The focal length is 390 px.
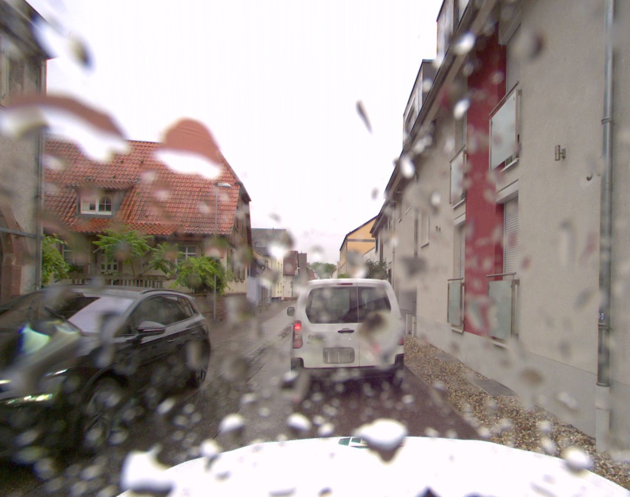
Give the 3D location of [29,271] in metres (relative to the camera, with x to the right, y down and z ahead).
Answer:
(-6.29, 0.56, 9.70)

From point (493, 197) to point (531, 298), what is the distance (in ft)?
7.46

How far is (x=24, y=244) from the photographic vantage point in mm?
9555

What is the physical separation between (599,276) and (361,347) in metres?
3.25

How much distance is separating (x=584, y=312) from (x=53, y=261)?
11448 millimetres

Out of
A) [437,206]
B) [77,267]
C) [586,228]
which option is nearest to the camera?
[586,228]

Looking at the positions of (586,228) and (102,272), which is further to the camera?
(102,272)

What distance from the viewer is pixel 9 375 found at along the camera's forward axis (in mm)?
3820

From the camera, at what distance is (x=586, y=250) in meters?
3.97

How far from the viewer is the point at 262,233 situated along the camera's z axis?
198ft

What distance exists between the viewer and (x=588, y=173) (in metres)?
4.05

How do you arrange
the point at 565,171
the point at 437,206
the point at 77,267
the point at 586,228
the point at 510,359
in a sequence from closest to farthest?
the point at 586,228 < the point at 565,171 < the point at 510,359 < the point at 437,206 < the point at 77,267

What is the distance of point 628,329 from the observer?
129 inches

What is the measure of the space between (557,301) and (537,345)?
0.79 meters

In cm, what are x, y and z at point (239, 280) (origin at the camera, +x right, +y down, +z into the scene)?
(-450, 203, 2484)

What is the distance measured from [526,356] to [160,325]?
5.06 metres

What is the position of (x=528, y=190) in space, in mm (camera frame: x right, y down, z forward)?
(3087, -834, 5404)

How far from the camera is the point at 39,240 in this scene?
32.5ft

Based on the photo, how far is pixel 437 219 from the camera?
10.8 m

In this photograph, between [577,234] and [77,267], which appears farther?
[77,267]

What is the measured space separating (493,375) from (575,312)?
2.59 m

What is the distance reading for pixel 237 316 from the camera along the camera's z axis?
2386 cm

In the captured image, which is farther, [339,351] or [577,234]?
[339,351]
